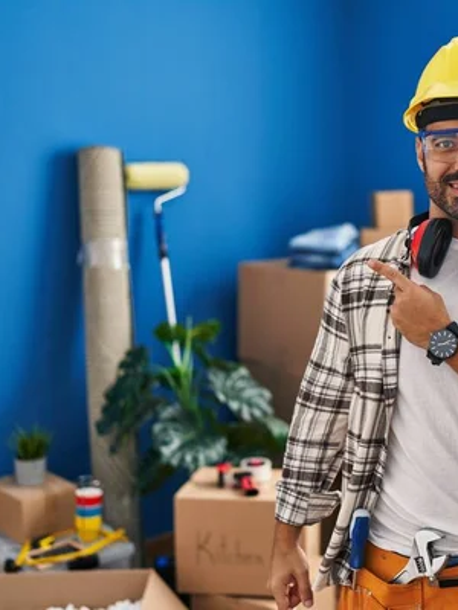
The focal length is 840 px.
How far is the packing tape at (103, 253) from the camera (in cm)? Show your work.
Endpoints: (77, 255), (128, 255)
True span ~ 17.7 cm
Apparent span = 128 - 77 = 51 px
Distance = focal length * true span / apparent span = 840 * 17.7 / 51 = 291.5 cm
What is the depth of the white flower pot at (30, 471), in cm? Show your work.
Endpoints: (14, 471), (46, 471)
True span ~ 10.8 cm
Apparent span = 46 - 14 = 32 px
Distance = focal length * true span / apparent span = 840 * 10.8 / 32 = 283.5 cm
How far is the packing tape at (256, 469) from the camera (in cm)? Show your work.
Endpoints: (240, 468), (272, 468)
True span ~ 9.9 cm
Apparent span = 272 - 240 = 32 px
Distance = focal length * true span / apparent span = 840 * 9.9 / 32 = 259.9 cm
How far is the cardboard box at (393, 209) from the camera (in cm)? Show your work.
Endpoints: (372, 208), (414, 208)
True span ~ 16.7 cm
Apparent span = 414 - 372 = 42 px
Distance = focal length * true span / apparent span = 840 * 16.7 / 42 = 334.0 cm
